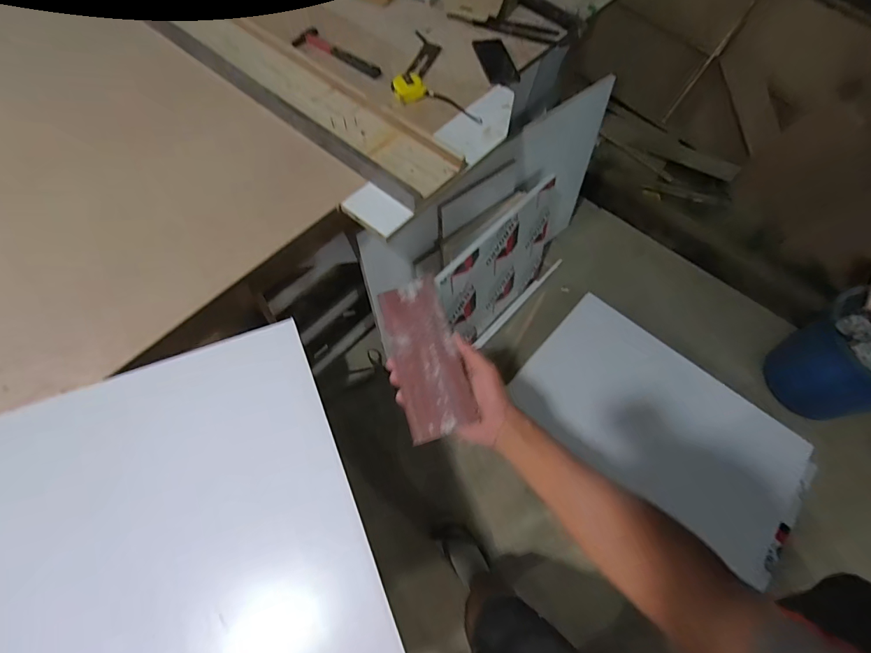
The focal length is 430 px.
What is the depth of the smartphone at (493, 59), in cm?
109.0
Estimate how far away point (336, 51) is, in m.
1.036
